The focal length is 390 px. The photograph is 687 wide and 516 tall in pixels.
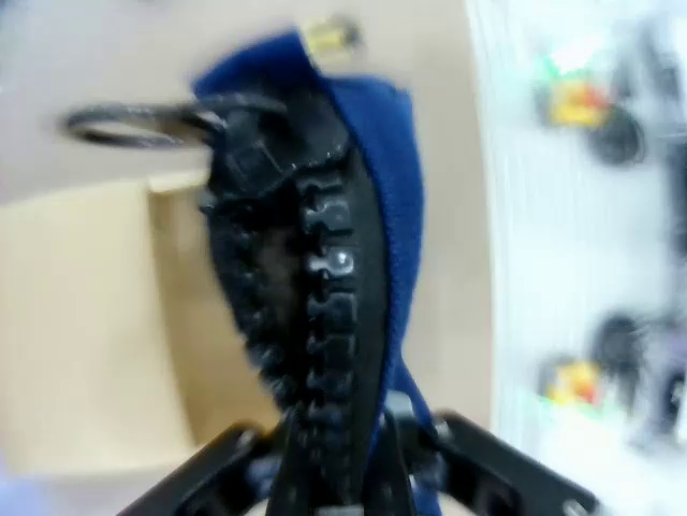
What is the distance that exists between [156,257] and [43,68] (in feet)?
0.987

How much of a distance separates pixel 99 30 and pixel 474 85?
1.476 feet

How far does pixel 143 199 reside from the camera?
0.272 m

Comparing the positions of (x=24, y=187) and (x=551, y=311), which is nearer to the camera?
(x=24, y=187)

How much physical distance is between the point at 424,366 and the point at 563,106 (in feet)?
1.565

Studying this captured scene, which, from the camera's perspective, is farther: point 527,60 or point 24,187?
point 527,60

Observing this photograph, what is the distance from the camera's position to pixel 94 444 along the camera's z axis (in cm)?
26.4

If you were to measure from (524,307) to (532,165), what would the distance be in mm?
242

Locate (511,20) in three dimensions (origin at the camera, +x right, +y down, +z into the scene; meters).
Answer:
(0.306, -0.443, 0.566)

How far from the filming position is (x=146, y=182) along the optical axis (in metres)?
0.273

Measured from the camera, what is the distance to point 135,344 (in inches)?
10.83

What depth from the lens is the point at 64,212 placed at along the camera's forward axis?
0.843ft

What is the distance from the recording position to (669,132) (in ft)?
2.148

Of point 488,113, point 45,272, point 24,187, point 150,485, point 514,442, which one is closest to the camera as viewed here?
point 45,272

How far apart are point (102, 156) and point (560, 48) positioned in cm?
70.5

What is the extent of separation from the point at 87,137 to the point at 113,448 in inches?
12.15

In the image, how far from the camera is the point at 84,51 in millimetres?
322

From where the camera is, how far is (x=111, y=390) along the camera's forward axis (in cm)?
27.0

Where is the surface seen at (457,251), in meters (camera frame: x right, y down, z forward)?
(0.128, -0.015, 0.423)

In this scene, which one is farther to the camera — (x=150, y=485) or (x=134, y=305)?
(x=150, y=485)

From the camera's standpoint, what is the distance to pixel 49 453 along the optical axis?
0.250 meters

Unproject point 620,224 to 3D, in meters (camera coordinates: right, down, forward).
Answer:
(0.559, -0.081, 0.643)

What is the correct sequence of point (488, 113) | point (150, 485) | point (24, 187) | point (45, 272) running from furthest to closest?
point (488, 113), point (150, 485), point (24, 187), point (45, 272)
